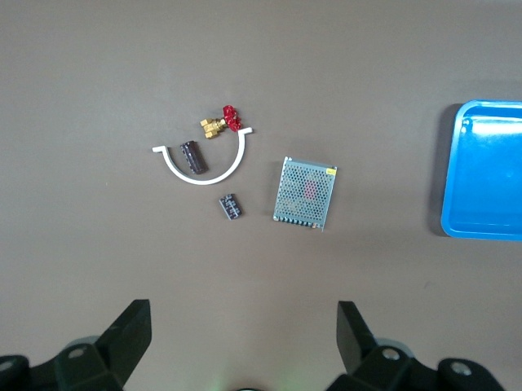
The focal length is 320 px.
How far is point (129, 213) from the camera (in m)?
0.663
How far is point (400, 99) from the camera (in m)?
0.613
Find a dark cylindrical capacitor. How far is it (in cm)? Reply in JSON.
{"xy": [189, 148], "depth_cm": 61.1}
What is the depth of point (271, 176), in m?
0.642
